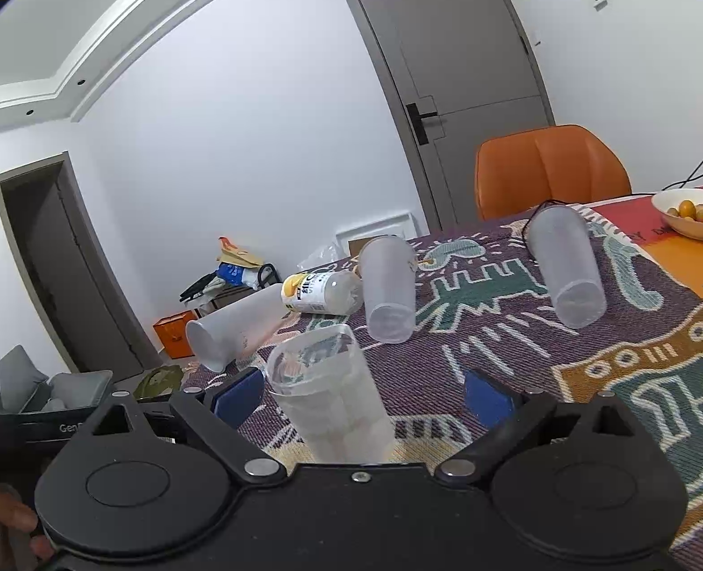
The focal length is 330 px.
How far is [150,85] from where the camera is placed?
1.706m

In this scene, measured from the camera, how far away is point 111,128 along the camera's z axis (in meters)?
1.862

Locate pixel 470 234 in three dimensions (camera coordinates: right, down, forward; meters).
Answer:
(0.228, -0.100, 0.613)

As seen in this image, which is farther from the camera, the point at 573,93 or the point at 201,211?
the point at 201,211

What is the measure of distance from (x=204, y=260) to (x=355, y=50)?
1664mm

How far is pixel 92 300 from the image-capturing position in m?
2.285

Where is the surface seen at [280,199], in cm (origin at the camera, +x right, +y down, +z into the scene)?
(-42.4, -51.8, 194.0)

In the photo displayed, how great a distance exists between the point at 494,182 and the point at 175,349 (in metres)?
2.568

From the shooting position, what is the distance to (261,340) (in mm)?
496

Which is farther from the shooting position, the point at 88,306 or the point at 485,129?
the point at 88,306

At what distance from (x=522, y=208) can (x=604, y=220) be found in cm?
38.7

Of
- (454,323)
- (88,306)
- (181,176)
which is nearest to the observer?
(454,323)

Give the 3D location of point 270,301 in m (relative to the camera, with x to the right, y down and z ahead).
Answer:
(-0.129, 0.026, 0.527)

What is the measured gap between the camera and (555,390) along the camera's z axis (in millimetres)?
220

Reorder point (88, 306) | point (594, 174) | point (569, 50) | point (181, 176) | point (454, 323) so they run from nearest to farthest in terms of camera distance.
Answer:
point (454, 323)
point (594, 174)
point (569, 50)
point (181, 176)
point (88, 306)

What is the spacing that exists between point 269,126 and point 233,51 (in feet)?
1.893

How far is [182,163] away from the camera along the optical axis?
1919 millimetres

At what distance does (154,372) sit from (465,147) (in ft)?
9.237

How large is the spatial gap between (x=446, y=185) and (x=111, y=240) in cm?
255.9

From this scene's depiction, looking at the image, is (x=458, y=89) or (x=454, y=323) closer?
(x=454, y=323)

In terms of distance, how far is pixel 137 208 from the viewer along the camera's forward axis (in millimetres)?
2094

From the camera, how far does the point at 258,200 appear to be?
1.962 metres

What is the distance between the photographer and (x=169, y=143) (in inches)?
73.50
